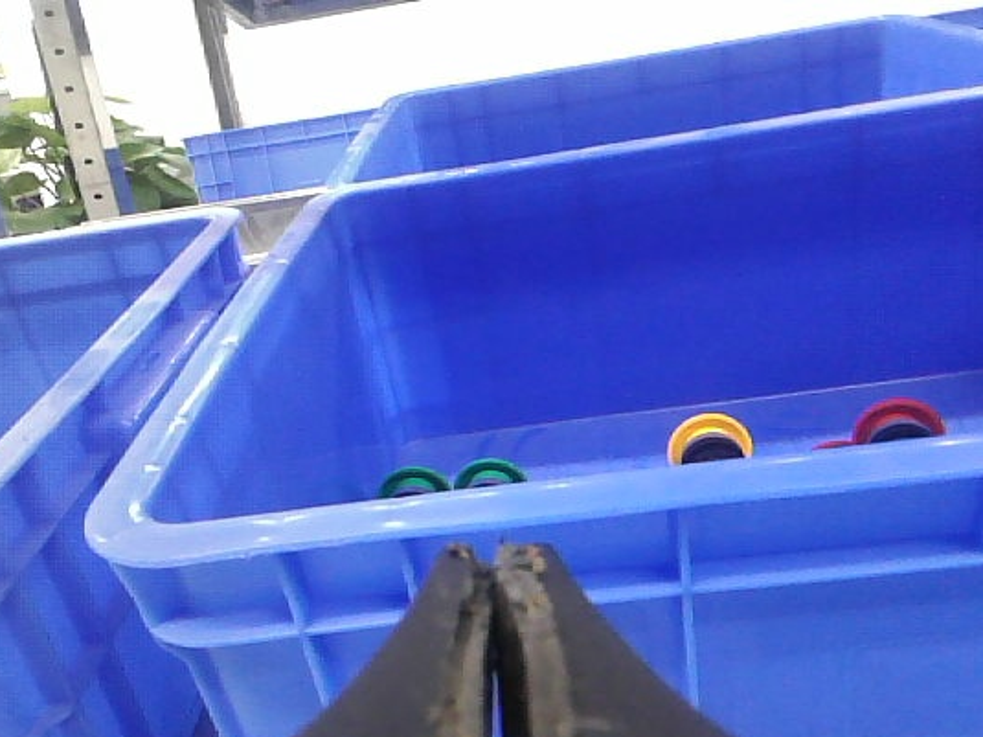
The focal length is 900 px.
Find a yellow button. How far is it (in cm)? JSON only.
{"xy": [710, 436], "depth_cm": 41.9}
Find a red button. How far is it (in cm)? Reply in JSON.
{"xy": [897, 416], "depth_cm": 40.7}
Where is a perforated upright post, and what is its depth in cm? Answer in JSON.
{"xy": [81, 103], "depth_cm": 119.3}
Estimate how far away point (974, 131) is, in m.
0.46
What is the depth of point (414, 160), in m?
0.73
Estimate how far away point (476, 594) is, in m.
0.10
